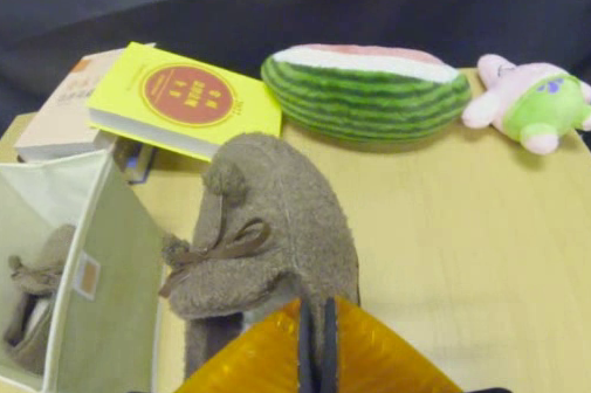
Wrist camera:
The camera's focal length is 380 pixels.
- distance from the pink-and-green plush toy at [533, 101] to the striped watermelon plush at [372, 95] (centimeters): 21.4
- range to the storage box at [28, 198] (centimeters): 37.4
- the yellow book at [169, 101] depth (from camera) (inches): 18.9
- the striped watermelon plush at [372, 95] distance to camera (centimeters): 44.9
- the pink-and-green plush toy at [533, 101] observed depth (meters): 0.426
